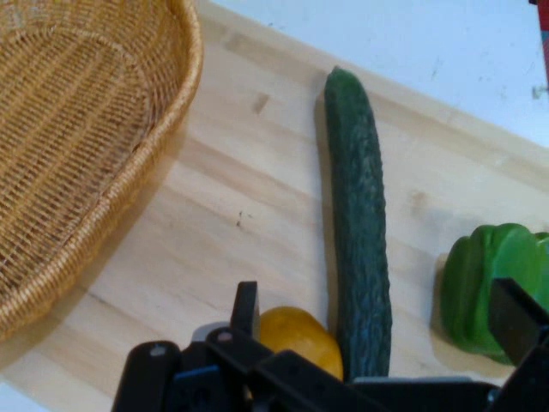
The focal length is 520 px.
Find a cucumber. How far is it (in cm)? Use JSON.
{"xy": [364, 317], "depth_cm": 33.0}
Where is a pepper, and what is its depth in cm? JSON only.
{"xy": [506, 251], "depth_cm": 31.8}
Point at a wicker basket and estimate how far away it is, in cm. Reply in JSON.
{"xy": [99, 76], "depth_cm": 43.5}
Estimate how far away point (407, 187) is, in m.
0.410
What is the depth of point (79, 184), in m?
0.385
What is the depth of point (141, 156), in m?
0.319
